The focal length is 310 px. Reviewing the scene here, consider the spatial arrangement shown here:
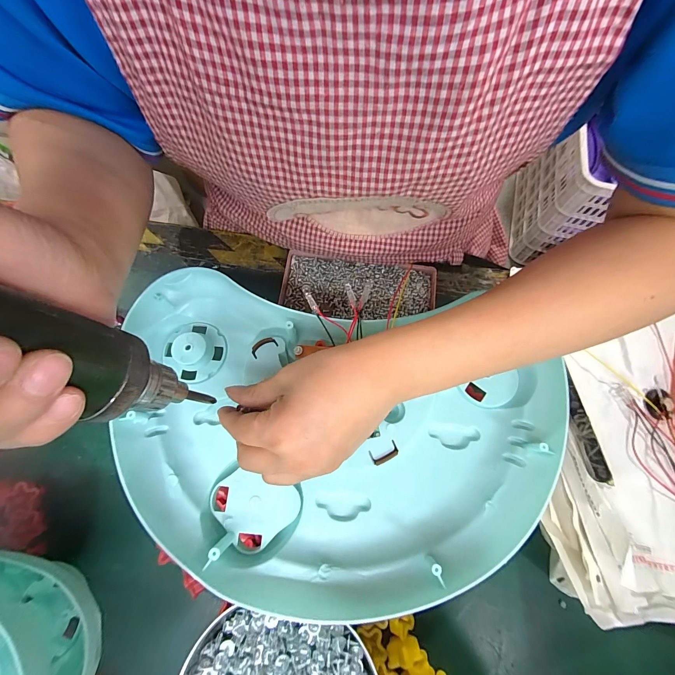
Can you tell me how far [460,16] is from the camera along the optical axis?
0.11 metres

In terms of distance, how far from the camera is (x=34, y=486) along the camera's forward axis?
0.836 ft

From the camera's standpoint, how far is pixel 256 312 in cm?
26.0

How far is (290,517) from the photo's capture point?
227 millimetres

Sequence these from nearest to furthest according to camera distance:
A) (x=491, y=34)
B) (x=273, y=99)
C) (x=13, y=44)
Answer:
(x=491, y=34)
(x=273, y=99)
(x=13, y=44)

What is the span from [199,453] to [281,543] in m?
0.09

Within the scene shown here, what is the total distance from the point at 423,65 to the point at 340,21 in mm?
36

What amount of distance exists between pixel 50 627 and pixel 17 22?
1.164 feet

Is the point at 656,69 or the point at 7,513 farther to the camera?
the point at 7,513

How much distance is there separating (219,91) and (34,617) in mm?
341

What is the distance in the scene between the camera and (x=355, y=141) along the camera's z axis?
0.15 meters

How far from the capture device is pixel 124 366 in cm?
13.1

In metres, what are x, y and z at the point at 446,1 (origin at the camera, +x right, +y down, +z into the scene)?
(0.037, -0.115, 0.105)

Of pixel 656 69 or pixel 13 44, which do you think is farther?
pixel 13 44

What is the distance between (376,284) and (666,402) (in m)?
0.28

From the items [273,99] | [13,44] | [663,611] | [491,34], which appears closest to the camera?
[491,34]

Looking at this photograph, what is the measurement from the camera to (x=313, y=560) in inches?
8.40

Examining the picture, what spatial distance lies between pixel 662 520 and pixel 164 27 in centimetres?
47.5

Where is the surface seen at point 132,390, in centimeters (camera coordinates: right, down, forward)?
(-9.0, 2.4, 13.4)

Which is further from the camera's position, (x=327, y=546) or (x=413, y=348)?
(x=327, y=546)

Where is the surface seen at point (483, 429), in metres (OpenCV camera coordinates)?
(0.120, 0.076, 0.252)

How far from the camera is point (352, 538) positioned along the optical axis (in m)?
0.22

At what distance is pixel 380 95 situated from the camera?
0.448ft
